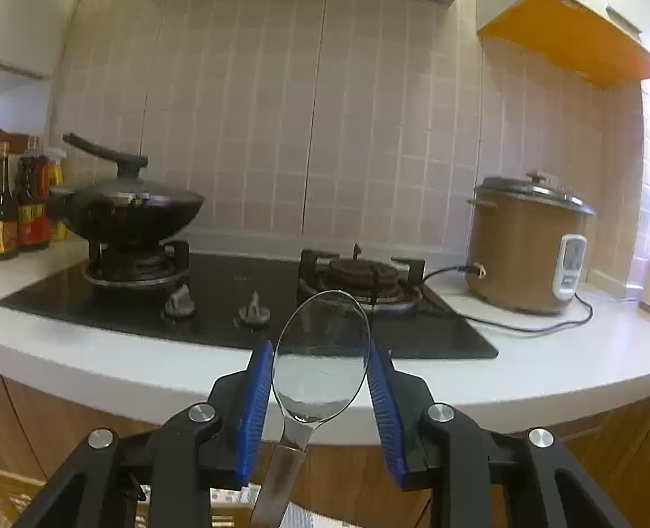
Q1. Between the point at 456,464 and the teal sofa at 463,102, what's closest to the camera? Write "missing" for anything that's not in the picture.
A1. missing

Q2. Point to a pale beige square-tiled wall, then give the depth in centimeters. Write "missing" for anything that's not in the picture.
A2. 323,117, 79 centimetres

Q3. From where the camera stands, is the point at 523,26 or the point at 565,416 closer?
A3. point at 565,416

